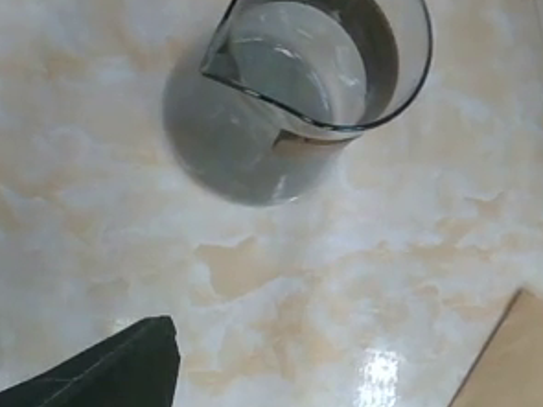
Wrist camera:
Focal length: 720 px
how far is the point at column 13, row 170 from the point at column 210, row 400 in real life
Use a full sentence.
The real-world distance between the point at column 210, row 400 and the point at column 13, row 170 is approximately 138 mm.
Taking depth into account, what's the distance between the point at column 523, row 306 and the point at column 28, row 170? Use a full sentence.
The distance from the point at column 523, row 306 to the point at column 28, row 170 is 265 mm.
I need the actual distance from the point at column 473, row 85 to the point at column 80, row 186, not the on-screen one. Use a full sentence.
From the point at column 473, row 85 to the point at column 80, row 186 it is 220 mm.
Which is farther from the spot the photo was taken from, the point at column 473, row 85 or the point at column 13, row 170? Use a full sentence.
Between the point at column 473, row 85 and the point at column 13, row 170, the more distant from the lens is the point at column 473, row 85.
